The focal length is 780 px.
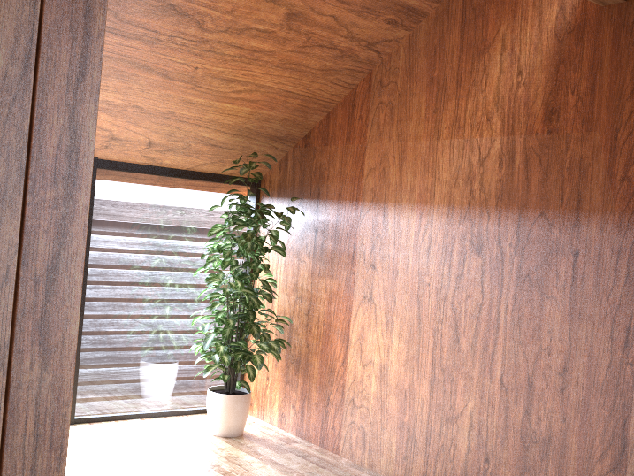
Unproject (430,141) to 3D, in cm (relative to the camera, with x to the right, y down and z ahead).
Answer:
(58, -50, 404)

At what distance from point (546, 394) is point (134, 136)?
258 centimetres

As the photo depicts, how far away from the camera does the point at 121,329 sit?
4717 mm

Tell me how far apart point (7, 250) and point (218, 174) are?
3744 millimetres

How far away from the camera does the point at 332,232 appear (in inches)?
181

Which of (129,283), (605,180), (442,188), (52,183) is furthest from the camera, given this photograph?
(129,283)

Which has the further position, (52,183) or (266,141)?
(266,141)

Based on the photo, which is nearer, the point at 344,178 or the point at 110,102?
the point at 110,102

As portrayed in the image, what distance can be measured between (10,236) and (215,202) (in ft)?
12.3

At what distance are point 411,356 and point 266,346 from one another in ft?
2.86

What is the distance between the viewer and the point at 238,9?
369 centimetres

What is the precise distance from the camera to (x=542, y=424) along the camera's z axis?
3427mm

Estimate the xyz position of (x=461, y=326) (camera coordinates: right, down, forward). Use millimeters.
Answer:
(690, 421, 3810)

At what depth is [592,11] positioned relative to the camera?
11.0 feet

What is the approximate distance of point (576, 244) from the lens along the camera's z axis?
3.35 metres

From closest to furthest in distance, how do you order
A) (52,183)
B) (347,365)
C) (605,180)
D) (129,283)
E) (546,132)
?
1. (52,183)
2. (605,180)
3. (546,132)
4. (347,365)
5. (129,283)

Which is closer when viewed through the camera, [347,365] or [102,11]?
[102,11]

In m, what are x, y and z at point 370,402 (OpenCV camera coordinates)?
(0.29, 0.88, 4.27)

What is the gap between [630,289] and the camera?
315cm

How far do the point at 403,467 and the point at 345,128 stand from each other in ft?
6.24

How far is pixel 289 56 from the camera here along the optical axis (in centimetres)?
411

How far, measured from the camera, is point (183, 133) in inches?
178
